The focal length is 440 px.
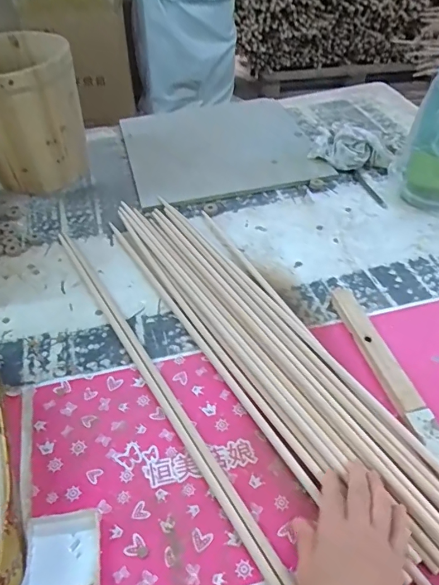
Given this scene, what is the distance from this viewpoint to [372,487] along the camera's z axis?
0.431 meters

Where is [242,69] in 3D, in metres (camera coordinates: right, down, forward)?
(0.122, -1.239, 2.609)

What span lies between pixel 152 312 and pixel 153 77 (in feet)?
6.101

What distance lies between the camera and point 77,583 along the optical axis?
0.400 meters

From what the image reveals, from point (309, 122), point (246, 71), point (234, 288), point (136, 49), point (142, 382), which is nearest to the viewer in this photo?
point (142, 382)

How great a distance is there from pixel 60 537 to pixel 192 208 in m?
0.592

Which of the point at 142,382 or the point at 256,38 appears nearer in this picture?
the point at 142,382

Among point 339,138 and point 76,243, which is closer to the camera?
point 76,243

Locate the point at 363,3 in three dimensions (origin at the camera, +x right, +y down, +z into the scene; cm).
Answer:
(67.0, -134.4, 223.8)

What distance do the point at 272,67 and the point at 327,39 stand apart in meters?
0.288

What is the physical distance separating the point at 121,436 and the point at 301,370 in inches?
9.40

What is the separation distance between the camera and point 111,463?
0.490 m

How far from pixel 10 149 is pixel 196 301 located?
0.484 meters

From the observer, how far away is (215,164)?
935mm

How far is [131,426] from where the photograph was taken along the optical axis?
0.525 meters

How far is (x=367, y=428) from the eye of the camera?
1.663ft

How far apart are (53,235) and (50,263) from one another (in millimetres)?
80

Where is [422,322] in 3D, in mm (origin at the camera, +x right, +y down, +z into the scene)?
(288, 45, 649)

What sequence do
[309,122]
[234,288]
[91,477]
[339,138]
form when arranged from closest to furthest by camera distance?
[91,477], [234,288], [339,138], [309,122]

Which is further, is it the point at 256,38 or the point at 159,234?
the point at 256,38

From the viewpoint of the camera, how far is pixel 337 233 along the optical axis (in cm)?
79.2

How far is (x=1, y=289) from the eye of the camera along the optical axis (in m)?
0.693

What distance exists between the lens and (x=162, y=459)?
0.494 m
